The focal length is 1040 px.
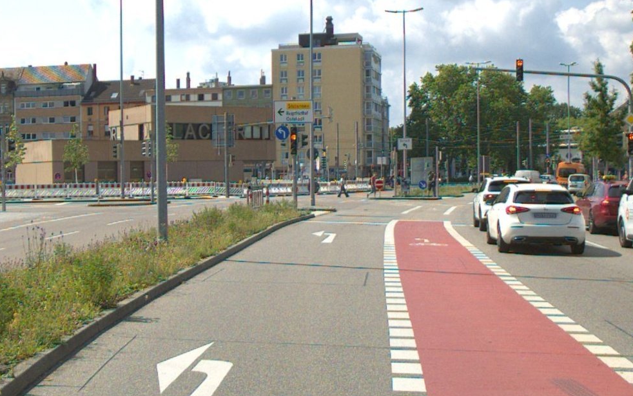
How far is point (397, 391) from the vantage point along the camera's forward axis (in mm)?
7807

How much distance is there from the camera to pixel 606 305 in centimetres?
1340

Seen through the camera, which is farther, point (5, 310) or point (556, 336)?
point (556, 336)

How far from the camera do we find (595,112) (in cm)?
5026

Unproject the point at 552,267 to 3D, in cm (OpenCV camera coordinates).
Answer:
(413, 117, 1863)

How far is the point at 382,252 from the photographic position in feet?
71.4

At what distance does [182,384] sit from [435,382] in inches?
77.3

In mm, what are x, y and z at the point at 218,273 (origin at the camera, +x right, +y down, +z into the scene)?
(-1575, 1157, 16662)

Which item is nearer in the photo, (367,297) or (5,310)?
(5,310)

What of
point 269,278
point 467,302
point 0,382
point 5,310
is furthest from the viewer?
point 269,278

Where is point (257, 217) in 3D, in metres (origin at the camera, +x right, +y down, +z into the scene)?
(-1.80, 0.57, 31.63)

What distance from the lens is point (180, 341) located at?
32.2ft

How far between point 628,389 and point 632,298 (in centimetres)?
643

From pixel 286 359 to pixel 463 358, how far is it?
158 centimetres

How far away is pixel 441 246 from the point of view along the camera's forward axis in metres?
23.8

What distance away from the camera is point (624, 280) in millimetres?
16537

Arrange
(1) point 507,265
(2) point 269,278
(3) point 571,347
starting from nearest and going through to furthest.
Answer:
(3) point 571,347 → (2) point 269,278 → (1) point 507,265

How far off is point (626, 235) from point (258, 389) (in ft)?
61.1

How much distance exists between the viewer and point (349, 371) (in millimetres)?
8523

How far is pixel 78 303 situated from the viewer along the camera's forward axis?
9.65m

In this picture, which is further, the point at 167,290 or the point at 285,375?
the point at 167,290

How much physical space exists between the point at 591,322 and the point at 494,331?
1.59m

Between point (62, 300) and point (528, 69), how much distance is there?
112ft
